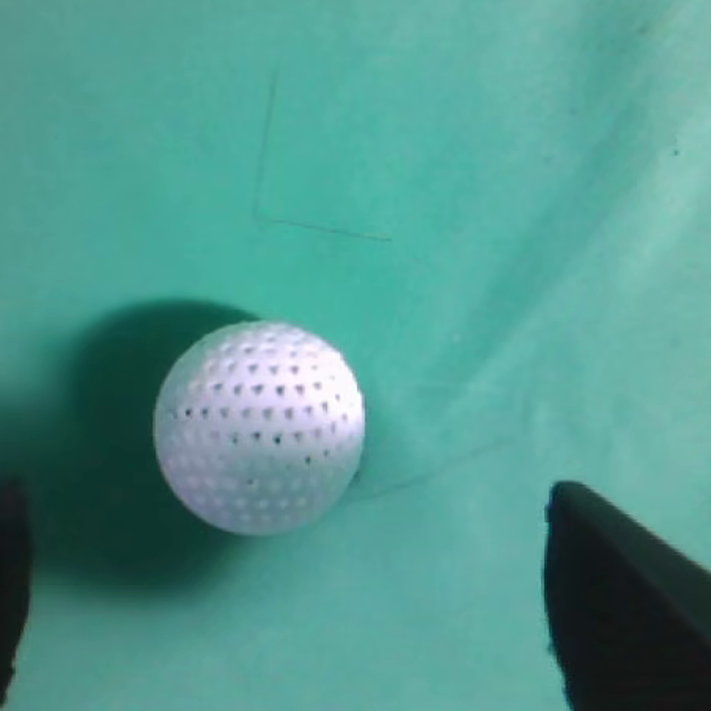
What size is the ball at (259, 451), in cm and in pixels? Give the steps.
Actual size ≈ 3.8 cm
Edge pixels: (259, 323), (259, 534)
Size in pixels = 534 - 323 = 211 px
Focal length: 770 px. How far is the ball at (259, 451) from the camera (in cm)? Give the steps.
Distance = focal length · actual size / size in pixels = 770 · 3.8 / 211 = 13.9 cm
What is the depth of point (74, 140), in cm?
16.6
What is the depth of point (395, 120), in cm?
15.6
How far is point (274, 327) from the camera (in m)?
0.145
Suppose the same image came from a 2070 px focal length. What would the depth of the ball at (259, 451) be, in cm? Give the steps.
Distance = focal length · actual size / size in pixels = 2070 · 3.8 / 211 = 37.3 cm
